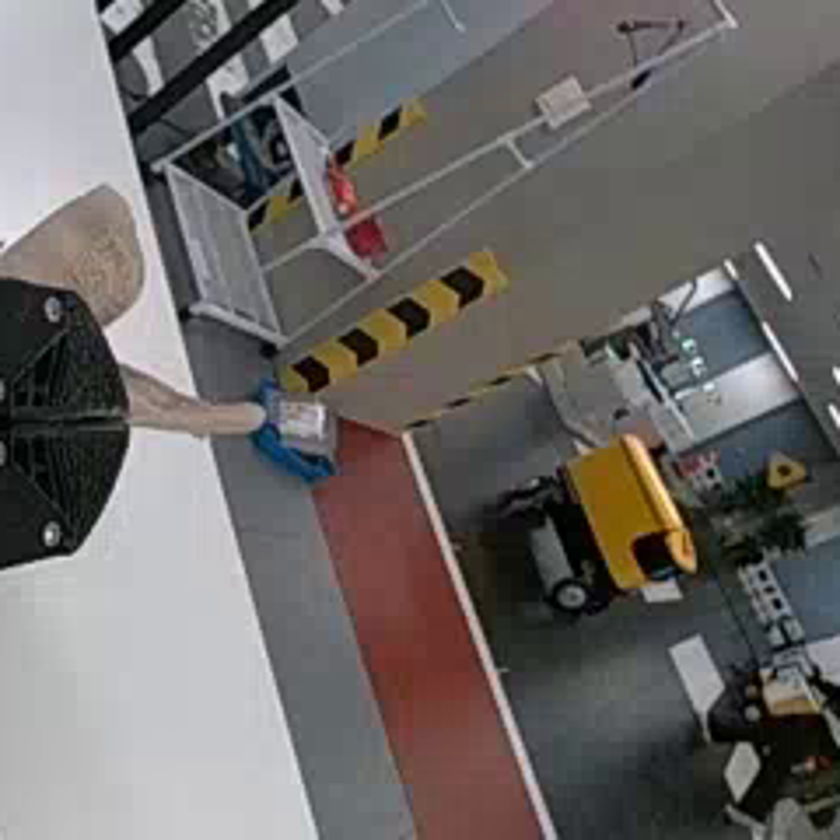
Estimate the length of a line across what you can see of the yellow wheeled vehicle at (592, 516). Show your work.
Actual size: about 70.5 cm
Opposite edges: (568, 467), (629, 590)
Size in the image = sqrt((629 - 568)^2 + (590 - 467)^2) = 137 px
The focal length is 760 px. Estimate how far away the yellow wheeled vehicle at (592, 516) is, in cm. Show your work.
Distance = focal length * actual size / size in the image = 760 * 70.5 / 137 = 391.1 cm
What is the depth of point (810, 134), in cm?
207.9
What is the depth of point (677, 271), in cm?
257.1
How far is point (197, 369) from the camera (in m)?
2.146
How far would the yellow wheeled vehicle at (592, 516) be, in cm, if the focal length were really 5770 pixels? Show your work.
Distance = focal length * actual size / size in the image = 5770 * 70.5 / 137 = 2969.2 cm
